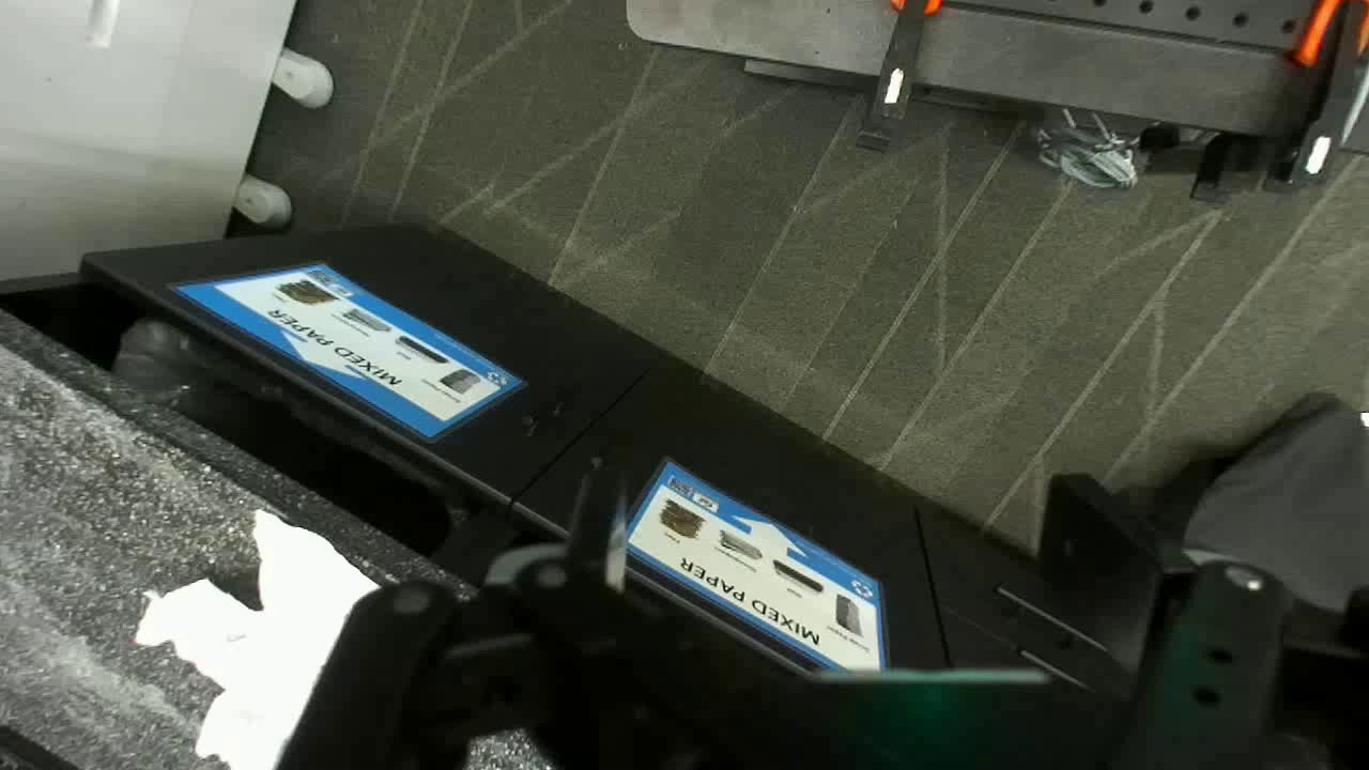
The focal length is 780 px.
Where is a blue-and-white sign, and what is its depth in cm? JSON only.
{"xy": [763, 573], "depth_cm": 78.7}
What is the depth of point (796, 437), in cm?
124.3
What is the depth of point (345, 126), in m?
1.374
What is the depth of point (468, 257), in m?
1.267
